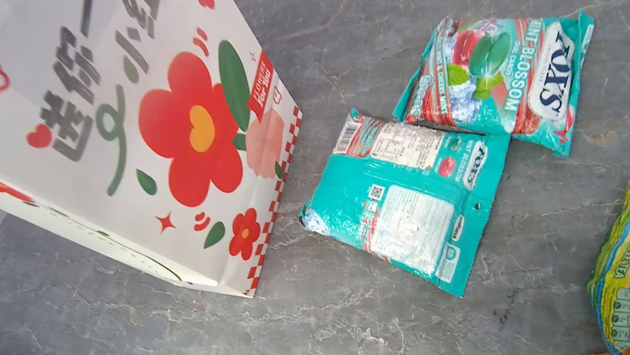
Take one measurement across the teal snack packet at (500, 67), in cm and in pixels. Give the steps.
Real size ≈ 13.8 cm
Edges: (425, 51), (579, 85)
Apparent size = √((579 - 425)² + (85 - 51)²) = 158 px
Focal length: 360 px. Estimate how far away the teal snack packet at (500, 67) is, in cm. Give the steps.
Distance = focal length × real size / apparent size = 360 × 13.8 / 158 = 31.4 cm
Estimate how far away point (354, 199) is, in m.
0.326
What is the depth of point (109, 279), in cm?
44.6
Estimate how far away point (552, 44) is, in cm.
30.9
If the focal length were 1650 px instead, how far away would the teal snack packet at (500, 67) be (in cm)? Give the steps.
Distance = focal length × real size / apparent size = 1650 × 13.8 / 158 = 144.1 cm
